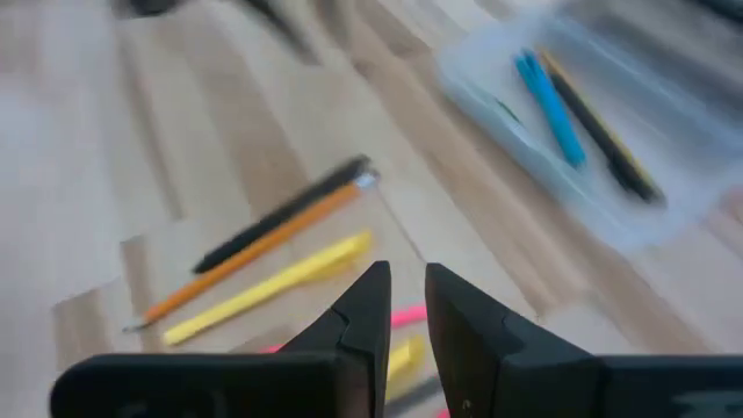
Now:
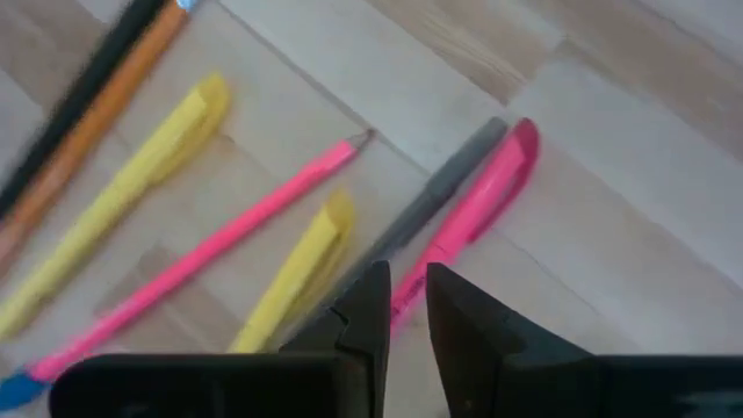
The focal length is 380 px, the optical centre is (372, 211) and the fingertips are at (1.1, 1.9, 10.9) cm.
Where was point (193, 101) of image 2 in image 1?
[348, 243]
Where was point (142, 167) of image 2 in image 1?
[299, 271]
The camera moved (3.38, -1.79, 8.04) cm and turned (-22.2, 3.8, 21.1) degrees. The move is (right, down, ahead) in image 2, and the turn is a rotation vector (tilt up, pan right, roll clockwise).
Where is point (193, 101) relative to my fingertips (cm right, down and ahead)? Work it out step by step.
In image 1: (348, 243)
Lens distortion: small
Corrected for the turn = (348, 243) rotated by (22.2, -3.8, -21.1) degrees = (307, 107)
Parallax in x = 307 - 193 = 114 px
Pixels from centre = 307 - 372 = -65 px
Depth = (focal length × move right - pixels from centre × move ahead) / parallax = (380 × 3.38 - (-65) × 8.04) / 114 = (1284.4 - (-522.6)) / 114 = 1807 / 114 = 15.9 cm
Right of the camera = (x - centre x) × depth / focal length = (193 - 372) × 15.9 / 380 = -7.5 cm
Down from the camera = (y - centre y) × depth / focal length = (101 - 211) × 15.9 / 380 = -4.6 cm
Offset = (right, down, depth) - fingertips = (-7.5, -4.6, 15.9) - (1.1, 1.9, 10.9) = (-8.6, -6.5, 5.0) cm
Between the fingers? no
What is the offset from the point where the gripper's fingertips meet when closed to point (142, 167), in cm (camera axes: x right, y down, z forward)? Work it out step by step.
In image 1: (299, 271)
Lens distortion: small
Corrected for the turn = (299, 271) rotated by (22.2, -3.8, -21.1) degrees = (272, 153)
Parallax in x = 272 - 142 = 130 px
Pixels from centre = 272 - 372 = -100 px
Depth = (focal length × move right - pixels from centre × move ahead) / parallax = (380 × 3.38 - (-100) × 8.04) / 130 = (1284.4 - (-804)) / 130 = 2088.4 / 130 = 16.1 cm
Right of the camera = (x - centre x) × depth / focal length = (142 - 372) × 16.1 / 380 = -9.7 cm
Down from the camera = (y - centre y) × depth / focal length = (167 - 211) × 16.1 / 380 = -1.9 cm
Offset = (right, down, depth) - fingertips = (-9.7, -1.9, 16.1) - (1.1, 1.9, 10.9) = (-10.8, -3.8, 5.2) cm
Between the fingers? no
